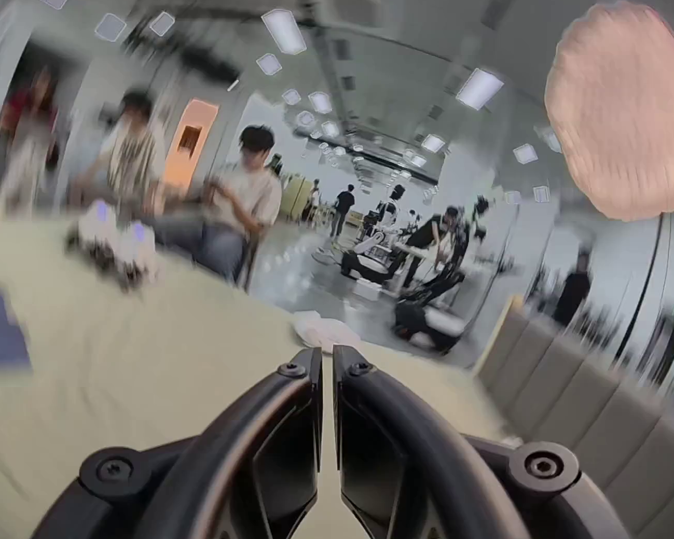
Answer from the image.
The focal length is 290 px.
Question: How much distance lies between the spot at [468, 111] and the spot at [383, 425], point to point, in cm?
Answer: About 693.6 centimetres

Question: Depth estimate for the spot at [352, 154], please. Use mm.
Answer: About 6936 millimetres

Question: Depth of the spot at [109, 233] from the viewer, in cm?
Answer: About 82.8 centimetres

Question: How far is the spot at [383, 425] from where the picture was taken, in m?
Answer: About 0.072 metres

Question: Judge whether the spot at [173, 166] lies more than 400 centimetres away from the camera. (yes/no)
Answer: Yes

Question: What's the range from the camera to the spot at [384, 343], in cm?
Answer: About 255.2 centimetres

